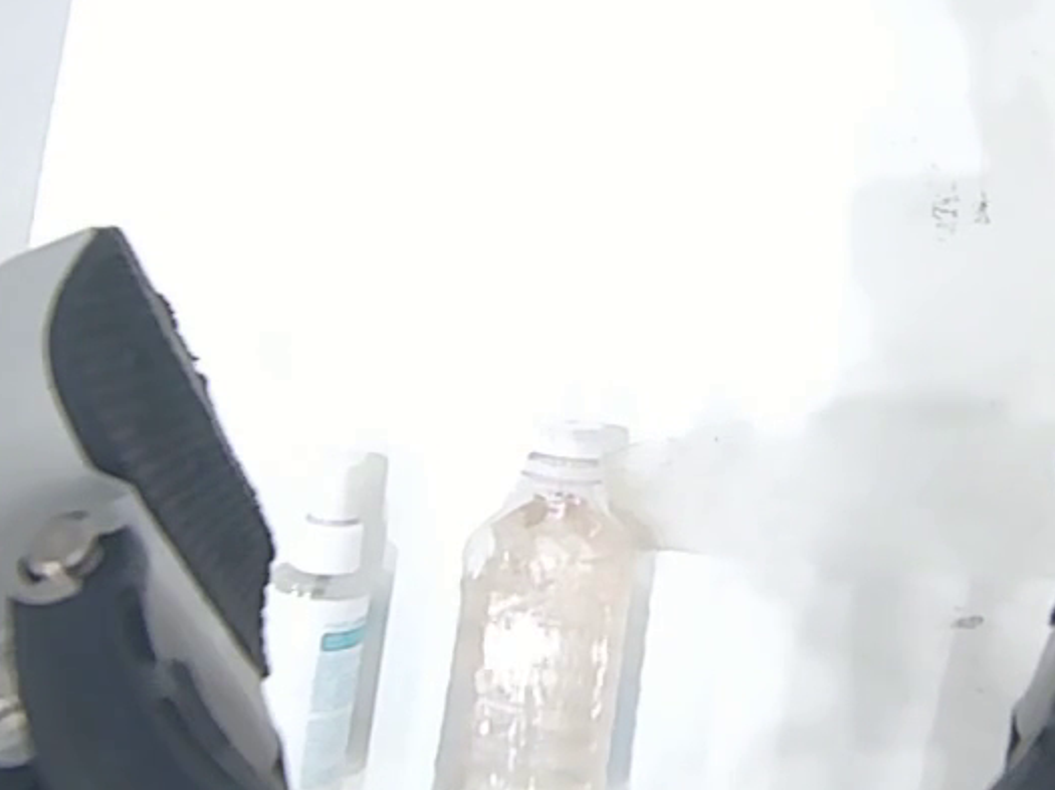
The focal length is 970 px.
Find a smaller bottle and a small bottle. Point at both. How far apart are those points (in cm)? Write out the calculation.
Smaller bottle: pixel (316, 585), depth ≈ 38.3 cm
Small bottle: pixel (547, 571), depth ≈ 37.3 cm
Offset across the image ≈ 9.5 cm
Depth offset = 38.3 - 37.3 = 1.0 cm
Distance = √(offset across the image² + depth offset²) = √(9.5² + 1.0²) = 9.6 cm
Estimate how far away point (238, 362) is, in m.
0.421
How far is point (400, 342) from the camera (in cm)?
41.6
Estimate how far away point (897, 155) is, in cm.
40.3
